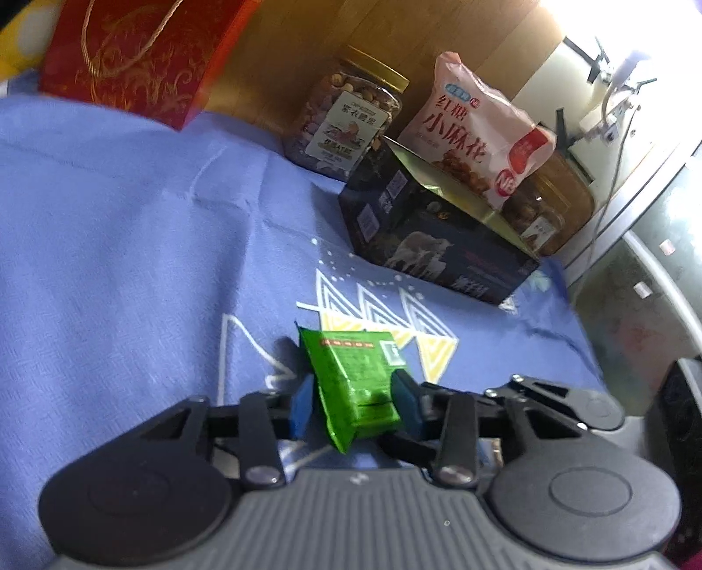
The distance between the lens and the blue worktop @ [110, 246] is 13.4 cm.
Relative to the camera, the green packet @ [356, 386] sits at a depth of 13.8 cm.
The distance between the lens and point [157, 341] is 12.4 cm.
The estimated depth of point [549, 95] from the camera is 39.0 cm.
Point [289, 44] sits 30.8 cm from the camera.
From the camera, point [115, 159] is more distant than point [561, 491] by 12.3 cm.
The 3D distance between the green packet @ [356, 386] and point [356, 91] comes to 30.4 cm.
